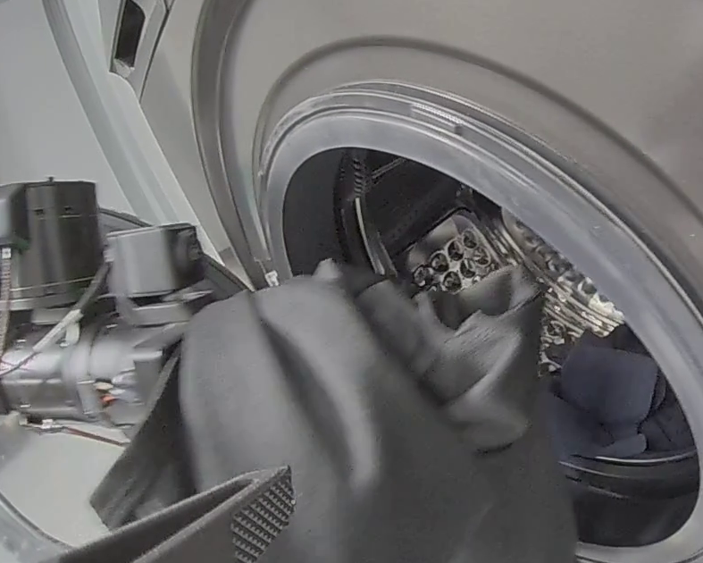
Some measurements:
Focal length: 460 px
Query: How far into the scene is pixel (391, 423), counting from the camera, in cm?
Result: 15
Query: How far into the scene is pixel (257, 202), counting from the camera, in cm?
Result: 33
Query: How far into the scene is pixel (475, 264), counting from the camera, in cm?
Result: 58
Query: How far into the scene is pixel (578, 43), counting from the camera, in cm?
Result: 9
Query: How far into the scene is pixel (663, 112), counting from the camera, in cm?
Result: 9
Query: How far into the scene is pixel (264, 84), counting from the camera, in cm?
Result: 23
